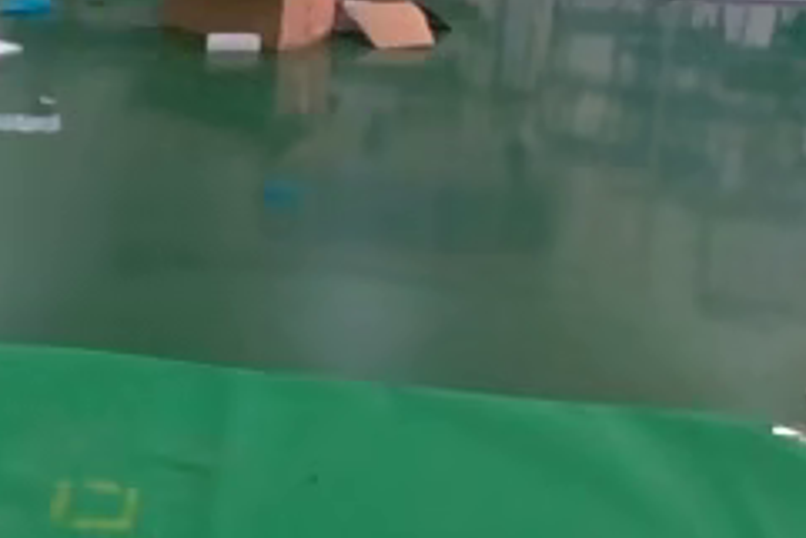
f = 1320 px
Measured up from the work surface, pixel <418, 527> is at 0.0 centimetres.
